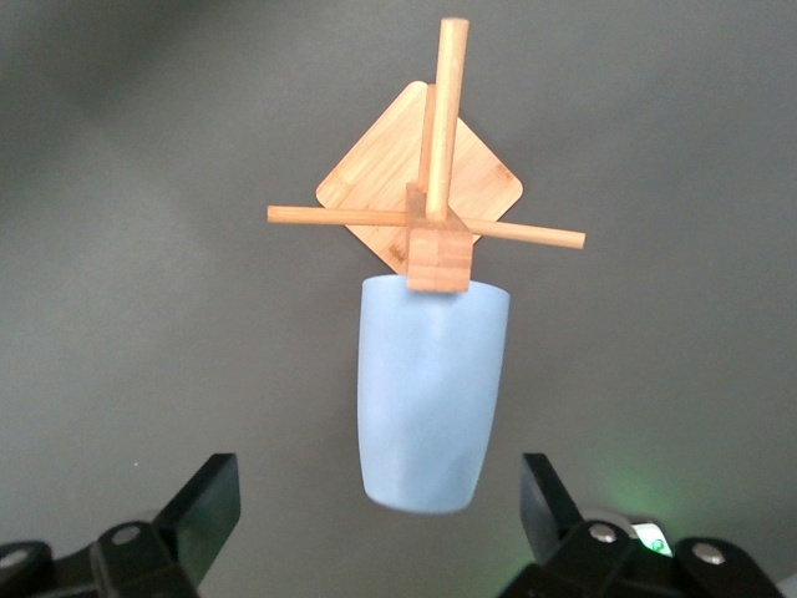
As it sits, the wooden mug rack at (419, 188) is 34.9 cm tall.
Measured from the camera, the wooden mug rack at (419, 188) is 49.3 cm away.
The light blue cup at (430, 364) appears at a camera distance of 21.5 cm.
